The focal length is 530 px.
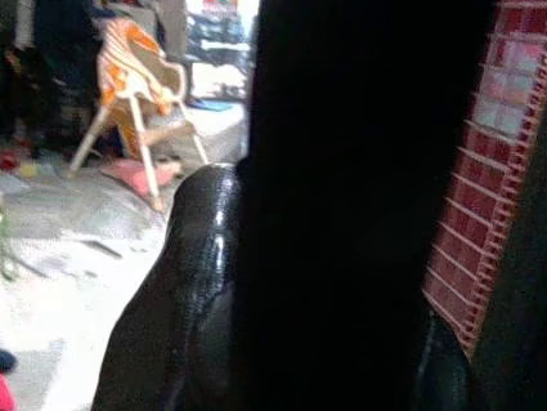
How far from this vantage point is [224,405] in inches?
2.40

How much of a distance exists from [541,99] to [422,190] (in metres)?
0.779

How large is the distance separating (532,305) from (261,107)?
0.905 metres

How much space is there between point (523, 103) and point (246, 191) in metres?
0.802

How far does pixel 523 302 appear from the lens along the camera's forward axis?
0.846 m

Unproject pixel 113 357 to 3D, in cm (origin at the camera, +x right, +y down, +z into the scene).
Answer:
(-2.3, 2.1, 7.4)

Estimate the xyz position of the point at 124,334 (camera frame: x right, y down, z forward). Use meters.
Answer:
(-0.022, 0.019, 0.077)

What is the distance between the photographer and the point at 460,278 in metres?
0.886

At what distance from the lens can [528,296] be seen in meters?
0.843

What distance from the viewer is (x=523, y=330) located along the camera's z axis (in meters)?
0.870

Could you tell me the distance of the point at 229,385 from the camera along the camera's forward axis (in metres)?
0.060

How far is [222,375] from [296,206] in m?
0.022

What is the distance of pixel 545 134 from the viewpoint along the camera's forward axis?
2.447ft

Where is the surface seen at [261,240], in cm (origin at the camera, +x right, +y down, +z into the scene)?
(-0.1, 0.4, 5.6)

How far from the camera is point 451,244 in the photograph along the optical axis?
0.907 metres

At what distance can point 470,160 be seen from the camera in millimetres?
859
